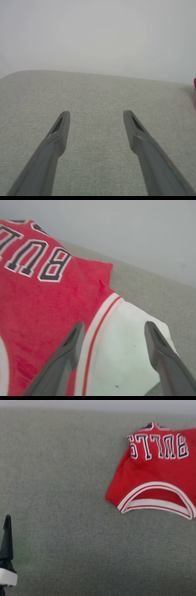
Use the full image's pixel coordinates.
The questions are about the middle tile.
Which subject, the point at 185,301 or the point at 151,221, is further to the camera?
the point at 151,221

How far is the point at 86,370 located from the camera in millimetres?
165

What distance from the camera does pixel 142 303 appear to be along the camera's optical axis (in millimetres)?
241

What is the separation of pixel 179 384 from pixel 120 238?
0.42 m

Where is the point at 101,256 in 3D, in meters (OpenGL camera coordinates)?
(0.007, 0.091, -0.323)

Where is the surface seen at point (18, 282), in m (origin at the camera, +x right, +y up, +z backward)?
(-0.096, 0.018, -0.185)

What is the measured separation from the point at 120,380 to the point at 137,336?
2.15 inches

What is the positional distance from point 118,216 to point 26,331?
35.1 centimetres

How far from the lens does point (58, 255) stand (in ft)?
0.71

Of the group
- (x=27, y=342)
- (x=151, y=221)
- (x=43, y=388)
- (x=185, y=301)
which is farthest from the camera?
(x=151, y=221)

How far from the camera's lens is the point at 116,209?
1.214 feet

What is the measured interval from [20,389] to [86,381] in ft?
0.21

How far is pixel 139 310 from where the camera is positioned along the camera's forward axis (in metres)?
0.20

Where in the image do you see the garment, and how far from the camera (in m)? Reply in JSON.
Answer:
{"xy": [18, 291], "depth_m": 0.181}

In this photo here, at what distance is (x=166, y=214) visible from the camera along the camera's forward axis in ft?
1.13

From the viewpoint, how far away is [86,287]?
8.14 inches

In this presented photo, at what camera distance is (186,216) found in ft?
1.09

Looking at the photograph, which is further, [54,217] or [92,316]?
[54,217]
